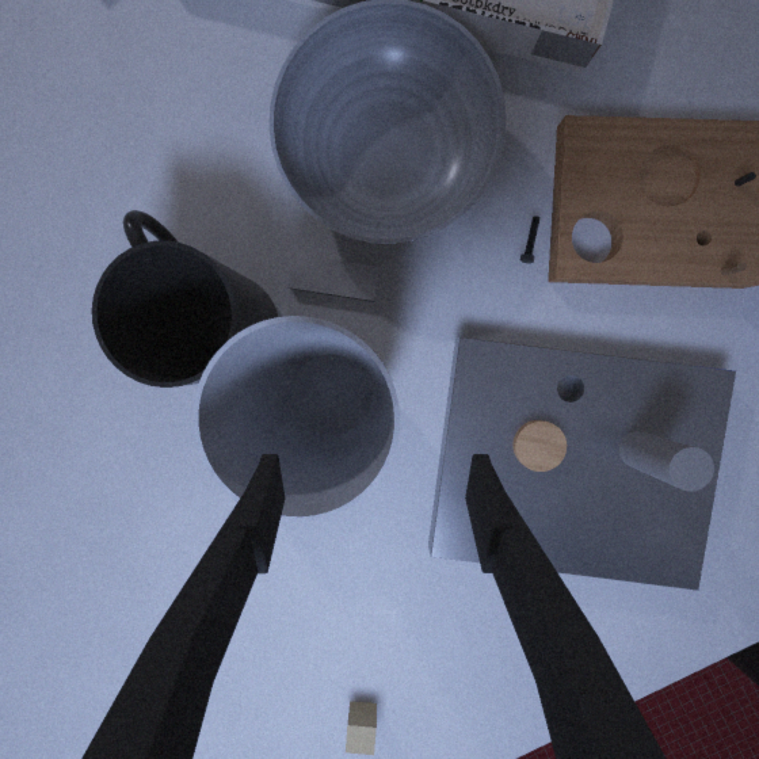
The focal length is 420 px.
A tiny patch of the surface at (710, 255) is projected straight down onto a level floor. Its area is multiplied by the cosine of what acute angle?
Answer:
0°.
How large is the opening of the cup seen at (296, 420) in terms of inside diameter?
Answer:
4 inches.
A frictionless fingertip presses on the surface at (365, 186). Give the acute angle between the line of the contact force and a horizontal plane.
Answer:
89°.
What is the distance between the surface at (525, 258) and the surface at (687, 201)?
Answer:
5 inches.
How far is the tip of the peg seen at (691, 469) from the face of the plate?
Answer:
2 inches.
